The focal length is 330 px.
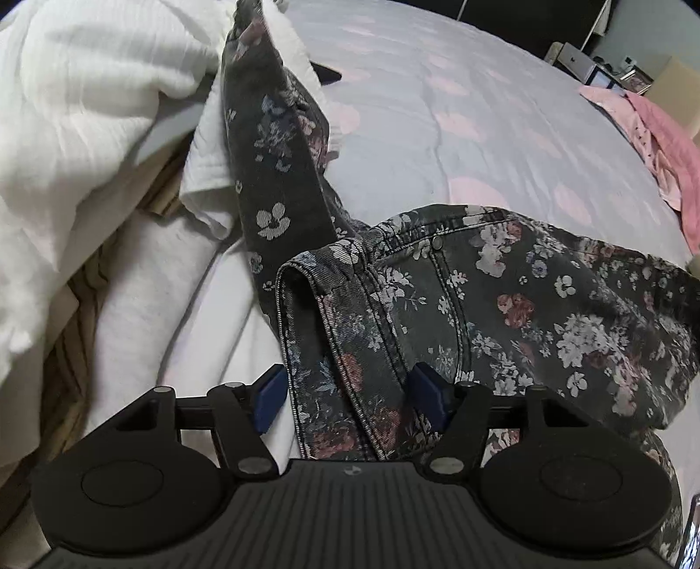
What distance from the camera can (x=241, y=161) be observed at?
5.93 inches

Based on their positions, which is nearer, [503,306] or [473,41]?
[503,306]

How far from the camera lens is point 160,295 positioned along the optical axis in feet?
0.505

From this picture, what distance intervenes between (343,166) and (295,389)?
0.193 meters

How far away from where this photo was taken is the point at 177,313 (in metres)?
0.161

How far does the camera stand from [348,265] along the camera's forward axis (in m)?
0.149

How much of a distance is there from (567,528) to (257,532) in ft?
0.170

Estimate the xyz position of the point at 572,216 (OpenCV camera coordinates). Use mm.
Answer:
(266, -92, 325)

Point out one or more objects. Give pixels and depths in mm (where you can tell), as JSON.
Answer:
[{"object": "white blanket", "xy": [78, 109]}, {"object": "floral jeans", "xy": [502, 280], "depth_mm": 198}, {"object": "polka-dot bedspread", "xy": [437, 109], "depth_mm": 369}]

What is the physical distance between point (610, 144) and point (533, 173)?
541mm

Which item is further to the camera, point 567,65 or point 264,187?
point 567,65

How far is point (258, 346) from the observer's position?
170 mm

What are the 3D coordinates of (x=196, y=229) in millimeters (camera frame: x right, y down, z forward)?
(-93, -37, 174)

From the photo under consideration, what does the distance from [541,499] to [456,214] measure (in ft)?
0.599

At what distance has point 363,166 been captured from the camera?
27.2 cm

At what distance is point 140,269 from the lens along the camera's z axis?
0.491 feet

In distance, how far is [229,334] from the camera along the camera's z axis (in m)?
0.167

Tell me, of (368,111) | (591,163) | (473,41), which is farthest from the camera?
(473,41)
